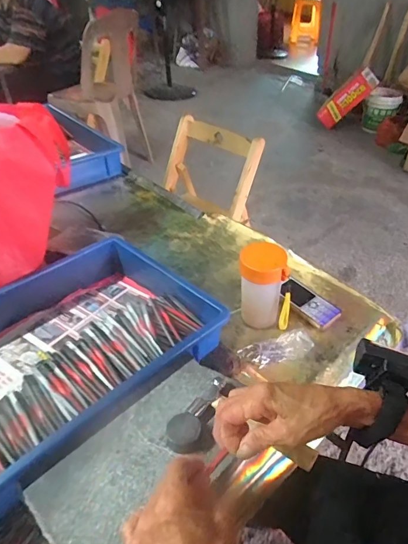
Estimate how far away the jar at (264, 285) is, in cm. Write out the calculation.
Edges: (262, 241), (265, 329)
Actual size across the line of sight ~ 13.8 cm
Size in the image = sqrt((265 - 262)**2 + (329 - 241)**2) = 88 px
Focal length ~ 400 px
Distance from the camera = focal length * actual size / size in the image = 400 * 13.8 / 88 = 62.7 cm
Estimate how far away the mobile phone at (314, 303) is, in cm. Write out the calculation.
Edges: (281, 286), (334, 321)
Actual size across the line of sight ~ 10.9 cm
Size in the image = sqrt((334 - 281)**2 + (321 - 286)**2) = 64 px
Distance from the camera = focal length * actual size / size in the image = 400 * 10.9 / 64 = 68.1 cm
